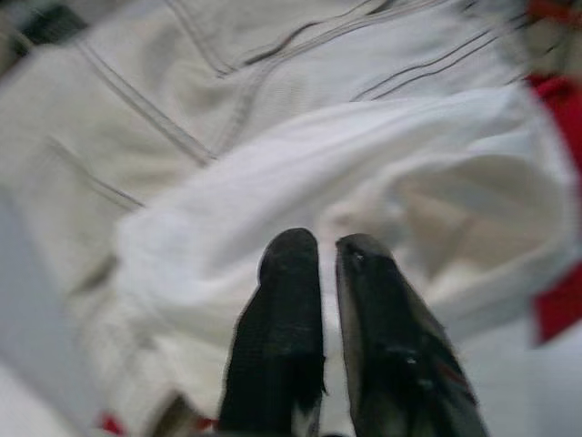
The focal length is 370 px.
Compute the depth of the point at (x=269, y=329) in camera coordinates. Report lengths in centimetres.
~6.1 cm.

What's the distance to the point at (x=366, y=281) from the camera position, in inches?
~2.8 in.

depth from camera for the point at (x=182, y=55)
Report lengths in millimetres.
~240 mm.

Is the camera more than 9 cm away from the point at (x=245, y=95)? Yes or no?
Yes.

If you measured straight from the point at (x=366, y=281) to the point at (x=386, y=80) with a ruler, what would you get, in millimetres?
~138 mm.

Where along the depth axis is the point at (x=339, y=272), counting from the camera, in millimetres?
~86 mm.

